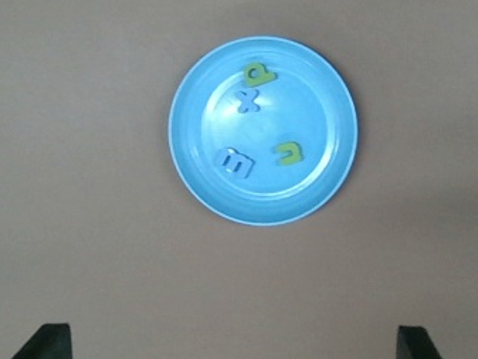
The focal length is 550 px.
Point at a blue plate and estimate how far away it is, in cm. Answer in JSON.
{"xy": [309, 189], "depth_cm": 59.5}
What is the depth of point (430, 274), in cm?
60.4
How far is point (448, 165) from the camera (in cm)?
59.2
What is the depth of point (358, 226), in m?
0.606
